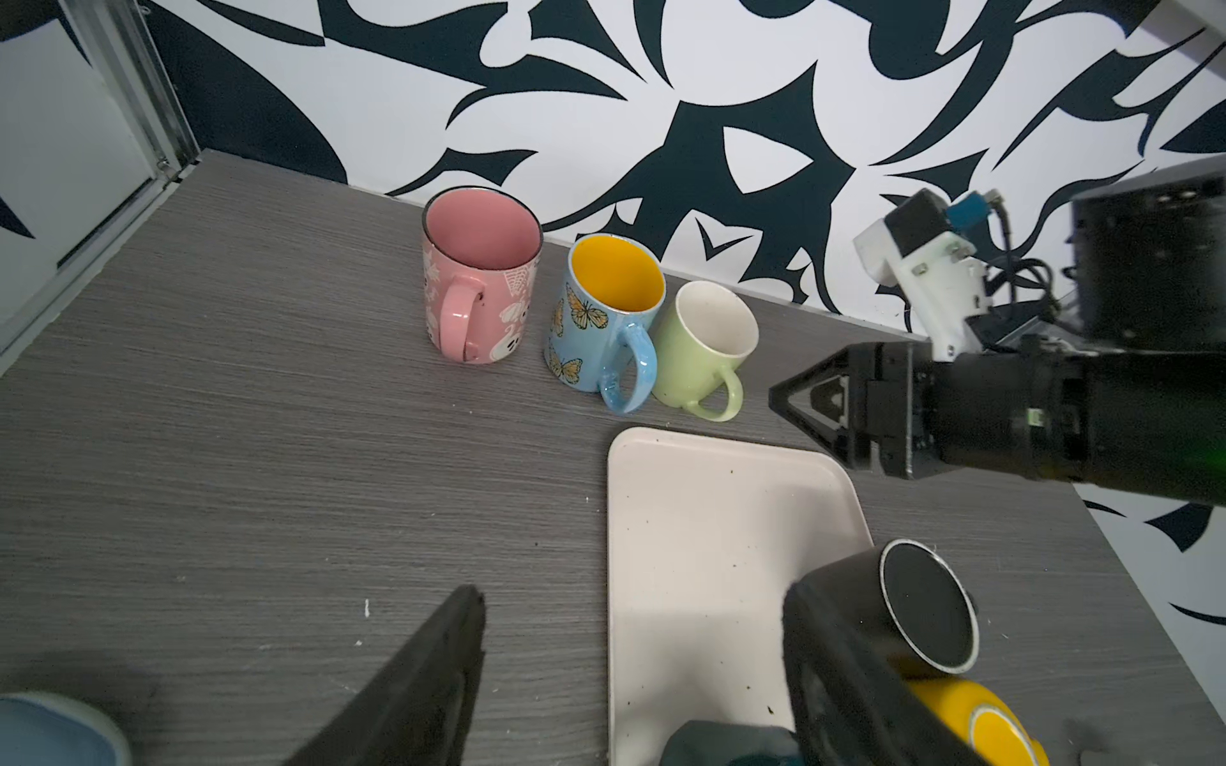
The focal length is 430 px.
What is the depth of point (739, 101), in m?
0.450
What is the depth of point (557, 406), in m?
0.398
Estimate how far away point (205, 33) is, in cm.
38.2
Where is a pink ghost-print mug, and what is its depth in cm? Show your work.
Pixel: (481, 278)
Endpoints: (423, 276), (535, 274)
Span in the image = √((535 − 423)² + (276 − 274)²) = 112 px
True span ≈ 8.2 cm
Depth = focal length × true span / span in the image = 430 × 8.2 / 112 = 31.5 cm
